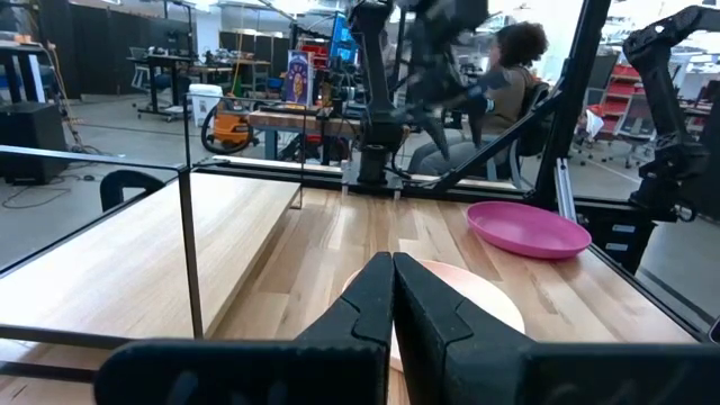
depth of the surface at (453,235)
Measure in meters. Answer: It's about 0.606 metres away.
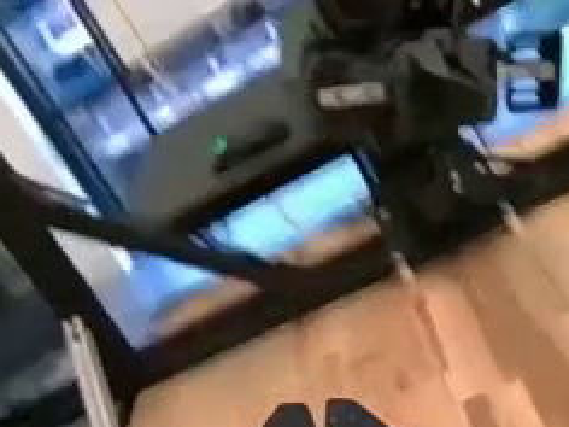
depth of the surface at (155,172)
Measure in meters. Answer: It's about 1.320 metres away.
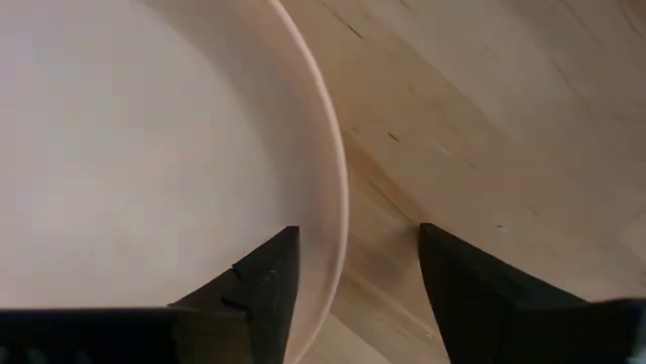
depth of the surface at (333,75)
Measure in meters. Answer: It's about 0.106 metres away.
